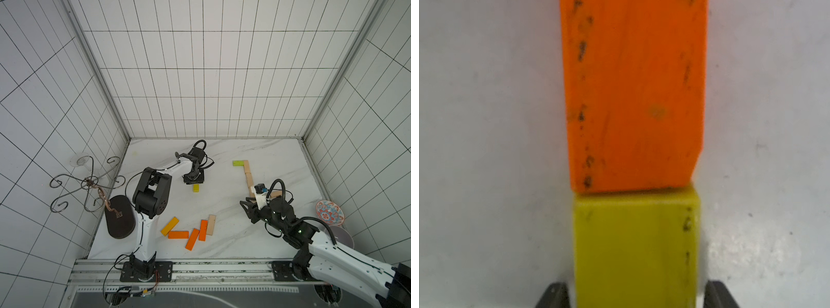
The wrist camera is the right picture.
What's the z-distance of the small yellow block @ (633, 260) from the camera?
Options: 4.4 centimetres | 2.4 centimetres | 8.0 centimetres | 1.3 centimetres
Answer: 8.0 centimetres
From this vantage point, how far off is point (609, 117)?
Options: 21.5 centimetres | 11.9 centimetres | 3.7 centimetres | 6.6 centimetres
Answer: 6.6 centimetres
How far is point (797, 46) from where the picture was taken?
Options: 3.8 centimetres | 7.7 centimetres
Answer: 7.7 centimetres
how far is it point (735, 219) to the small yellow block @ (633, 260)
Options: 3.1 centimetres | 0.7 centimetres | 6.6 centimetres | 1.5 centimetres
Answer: 3.1 centimetres
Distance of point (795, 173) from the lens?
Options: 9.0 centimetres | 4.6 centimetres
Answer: 9.0 centimetres
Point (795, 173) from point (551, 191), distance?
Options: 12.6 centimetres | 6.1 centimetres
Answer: 6.1 centimetres
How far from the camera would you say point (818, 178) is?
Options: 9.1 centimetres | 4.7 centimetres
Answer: 9.1 centimetres
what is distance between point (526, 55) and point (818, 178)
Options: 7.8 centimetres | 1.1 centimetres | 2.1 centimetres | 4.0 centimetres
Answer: 7.8 centimetres
